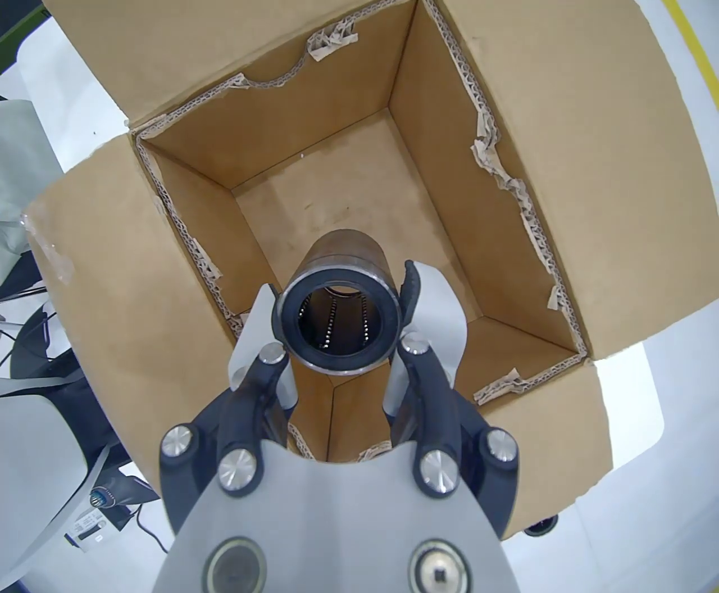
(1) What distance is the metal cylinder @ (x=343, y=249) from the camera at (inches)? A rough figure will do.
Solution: 4 in
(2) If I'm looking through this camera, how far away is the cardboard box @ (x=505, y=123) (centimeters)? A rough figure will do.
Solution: 17 cm
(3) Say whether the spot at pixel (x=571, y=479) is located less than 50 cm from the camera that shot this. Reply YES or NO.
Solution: YES
